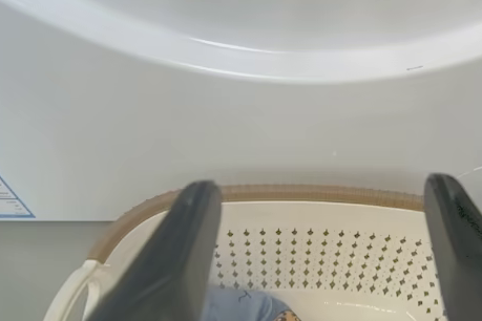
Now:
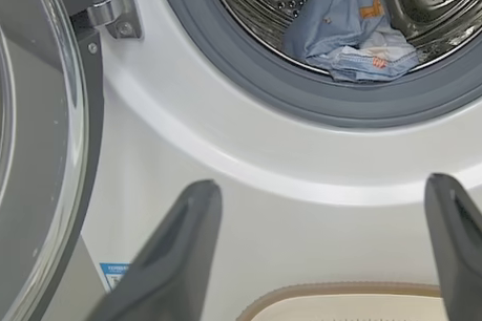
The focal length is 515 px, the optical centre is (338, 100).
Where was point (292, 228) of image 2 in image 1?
[180, 111]
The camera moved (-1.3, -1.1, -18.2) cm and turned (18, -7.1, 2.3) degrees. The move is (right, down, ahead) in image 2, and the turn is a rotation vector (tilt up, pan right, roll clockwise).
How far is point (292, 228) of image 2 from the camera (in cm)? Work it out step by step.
Match in image 1: (180, 111)
Lens distortion: small
Corrected for the turn = (180, 111) rotated by (-18, 7.1, -2.3) degrees = (245, 282)
Parallax in y = 282 − 228 = 54 px
Pixels from centre = 282 − 100 = 182 px
Depth = (focal length × move down − pixels from centre × move ahead) / parallax = (515 × (-1.1) − 182 × (-18.2)) / 54 = (-566.5 − (-3312.4)) / 54 = 2745.9 / 54 = 50.9 cm
